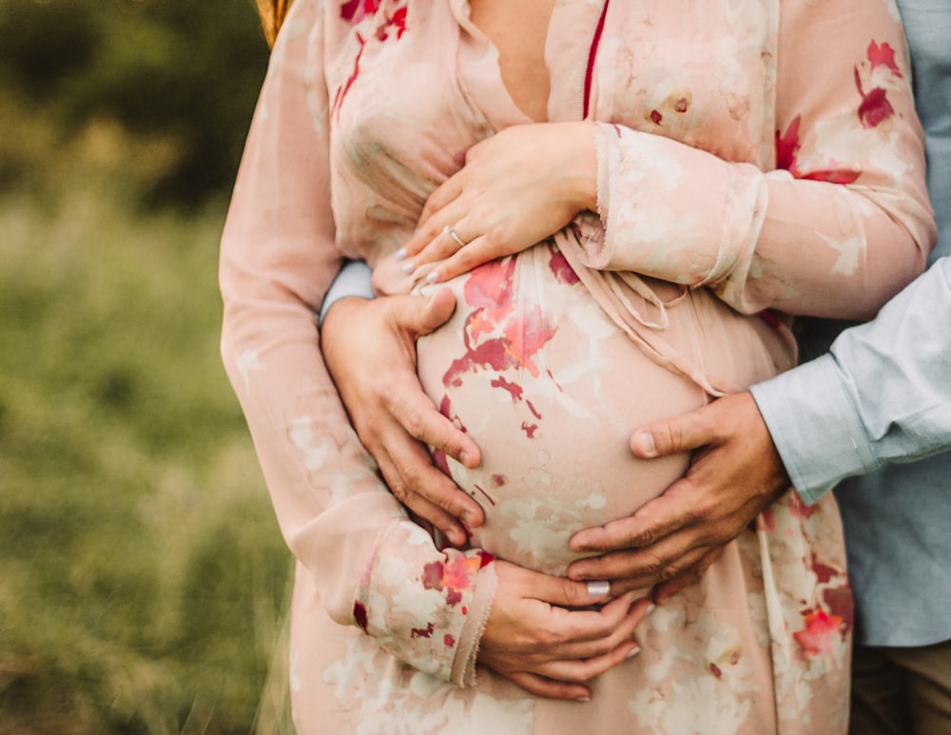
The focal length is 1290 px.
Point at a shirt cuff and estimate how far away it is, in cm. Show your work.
Position in the image: (815, 427)
Edge pixels: (792, 370), (836, 484)
Size in the image = √((836 − 792)² + (484 − 370)²) = 122 px
True size ≈ 8.5 cm
Depth = focal length × true size ÷ size in the image = 1290 × 8.5 ÷ 122 = 89.9 cm
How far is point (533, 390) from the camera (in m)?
0.923
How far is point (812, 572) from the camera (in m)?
0.965
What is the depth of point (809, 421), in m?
0.896
